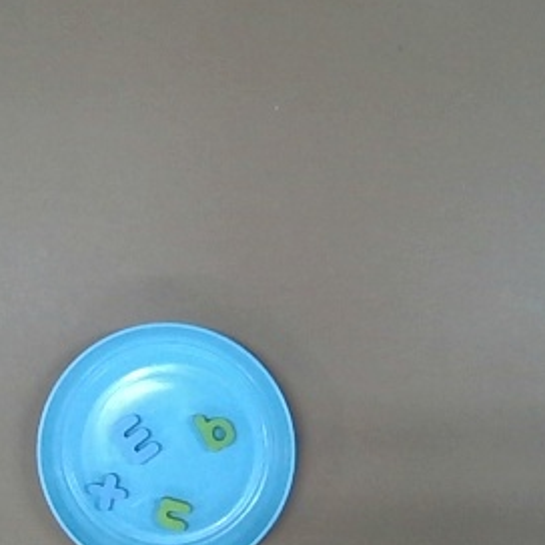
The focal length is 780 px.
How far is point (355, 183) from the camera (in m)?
0.62
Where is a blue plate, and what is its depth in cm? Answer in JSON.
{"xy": [169, 431], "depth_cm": 62.0}
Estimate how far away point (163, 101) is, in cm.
62.0
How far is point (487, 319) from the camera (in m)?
0.62
